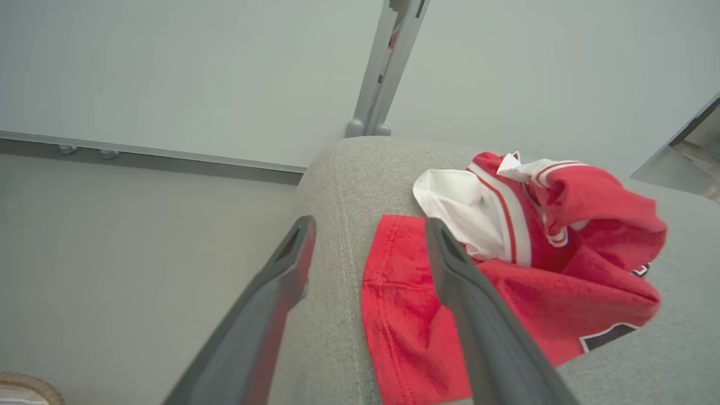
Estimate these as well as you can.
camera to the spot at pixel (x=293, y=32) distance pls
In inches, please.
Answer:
21 inches.
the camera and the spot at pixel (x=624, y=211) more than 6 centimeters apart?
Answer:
Yes.
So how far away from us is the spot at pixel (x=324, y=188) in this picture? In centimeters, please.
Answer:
33 centimeters.
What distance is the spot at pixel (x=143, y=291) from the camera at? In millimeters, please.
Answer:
499 millimeters.
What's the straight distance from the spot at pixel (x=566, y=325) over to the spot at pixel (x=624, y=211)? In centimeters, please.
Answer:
8 centimeters.
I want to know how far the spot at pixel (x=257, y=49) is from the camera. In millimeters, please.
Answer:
533 millimeters.
